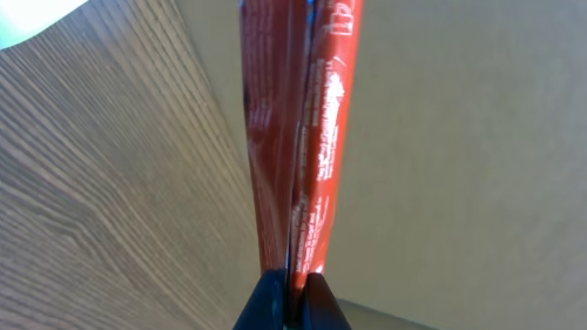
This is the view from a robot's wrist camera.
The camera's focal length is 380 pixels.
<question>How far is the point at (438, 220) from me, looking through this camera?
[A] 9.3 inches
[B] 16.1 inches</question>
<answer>B</answer>
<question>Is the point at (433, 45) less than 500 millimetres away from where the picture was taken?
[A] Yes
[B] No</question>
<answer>A</answer>
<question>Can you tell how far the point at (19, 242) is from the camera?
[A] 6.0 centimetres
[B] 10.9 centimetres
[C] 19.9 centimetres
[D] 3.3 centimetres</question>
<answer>C</answer>
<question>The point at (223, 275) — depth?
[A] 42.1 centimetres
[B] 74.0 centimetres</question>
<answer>A</answer>
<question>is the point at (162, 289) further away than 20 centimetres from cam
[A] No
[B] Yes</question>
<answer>B</answer>
